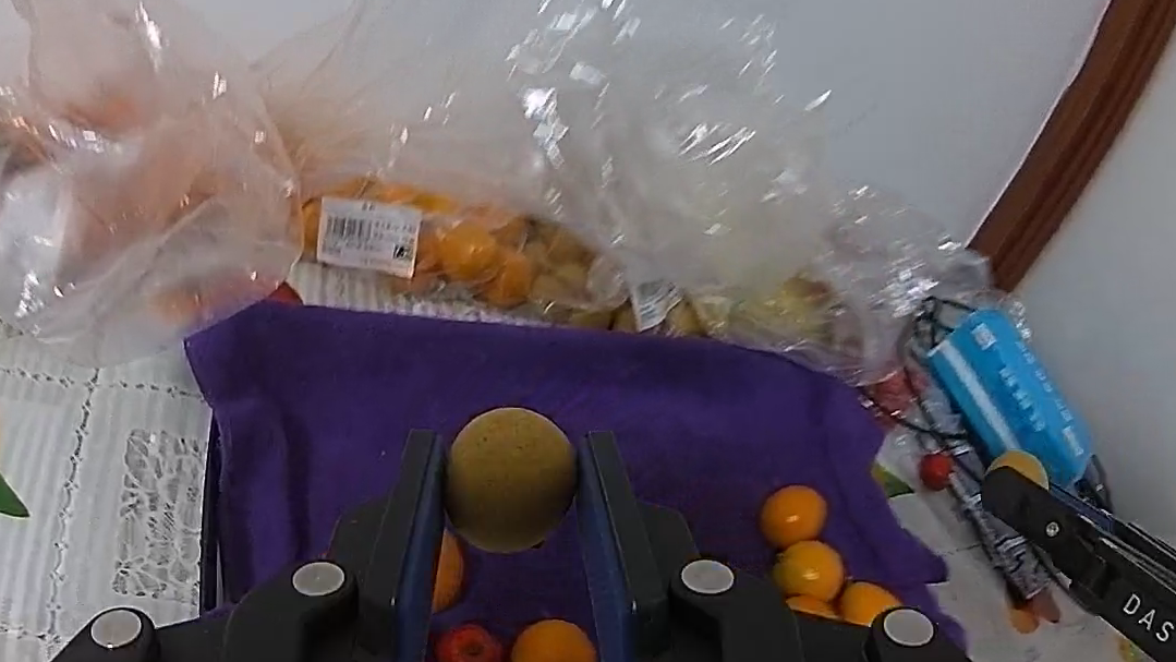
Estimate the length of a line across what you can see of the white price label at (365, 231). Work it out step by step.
Physical size ~ 3.8 cm
Edges: (360, 270), (371, 199)
Apparent size = sqrt((371 - 360)**2 + (270 - 199)**2) = 72 px
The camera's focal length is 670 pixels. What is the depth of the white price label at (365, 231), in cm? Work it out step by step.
Distance from the camera = focal length * physical size / apparent size = 670 * 3.8 / 72 = 35.4 cm
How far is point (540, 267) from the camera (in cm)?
37.5
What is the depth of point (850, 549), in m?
0.304
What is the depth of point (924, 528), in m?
0.341
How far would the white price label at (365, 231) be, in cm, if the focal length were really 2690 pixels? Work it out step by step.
Distance from the camera = focal length * physical size / apparent size = 2690 * 3.8 / 72 = 142.0 cm
